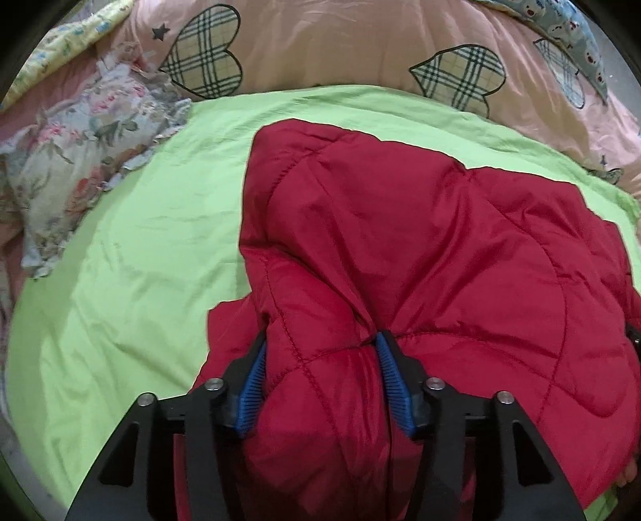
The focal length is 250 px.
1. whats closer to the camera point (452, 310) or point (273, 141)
Point (452, 310).
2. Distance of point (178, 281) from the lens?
20.7 centimeters.
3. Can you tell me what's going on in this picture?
Two black grippers with blue pads are at a red, puffy quilted garment lying on a light green sheet, with patterned bedding around it.
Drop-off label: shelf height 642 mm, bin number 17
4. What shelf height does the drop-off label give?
642 mm
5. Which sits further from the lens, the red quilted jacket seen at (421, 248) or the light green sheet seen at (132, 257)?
The light green sheet.
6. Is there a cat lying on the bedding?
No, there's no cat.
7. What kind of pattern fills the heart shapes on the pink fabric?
The hearts are filled with a plaid check pattern.
